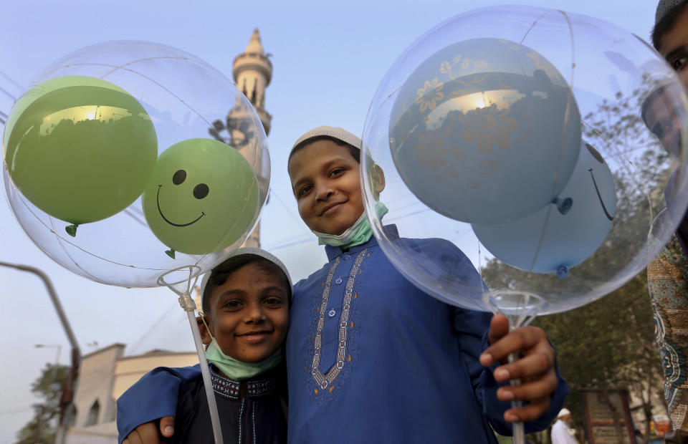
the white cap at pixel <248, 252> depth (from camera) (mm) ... 1423
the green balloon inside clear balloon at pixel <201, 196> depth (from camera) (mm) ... 1184
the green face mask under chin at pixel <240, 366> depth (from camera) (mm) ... 1395
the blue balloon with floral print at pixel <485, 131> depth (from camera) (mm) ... 905
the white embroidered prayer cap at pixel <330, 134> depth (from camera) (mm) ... 1340
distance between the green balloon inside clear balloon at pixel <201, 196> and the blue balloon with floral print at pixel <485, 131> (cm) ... 51.1
